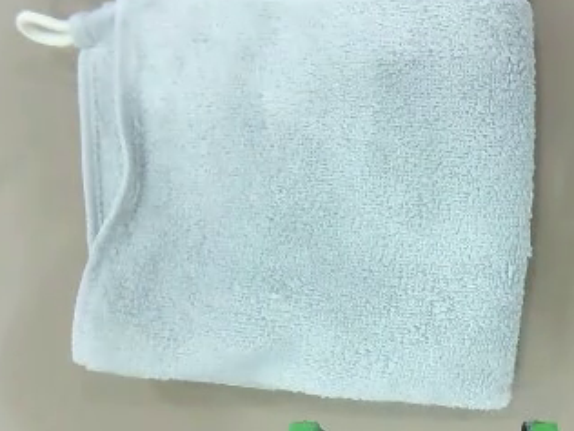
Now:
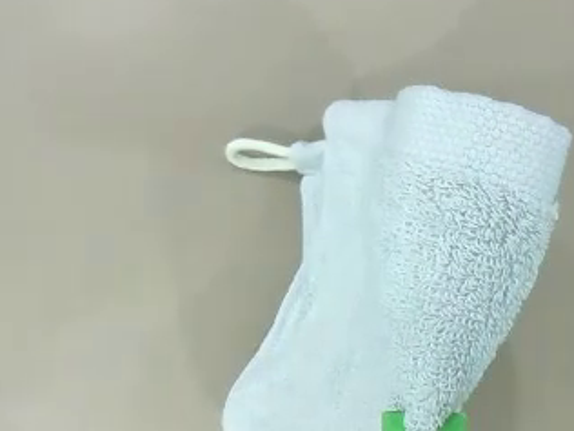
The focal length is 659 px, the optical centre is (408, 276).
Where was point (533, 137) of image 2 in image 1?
moved
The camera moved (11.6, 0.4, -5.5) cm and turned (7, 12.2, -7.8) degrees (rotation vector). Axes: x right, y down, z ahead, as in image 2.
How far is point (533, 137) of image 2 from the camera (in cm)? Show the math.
In image 1: it moved, so can't triangulate
Depth: about 13.9 cm
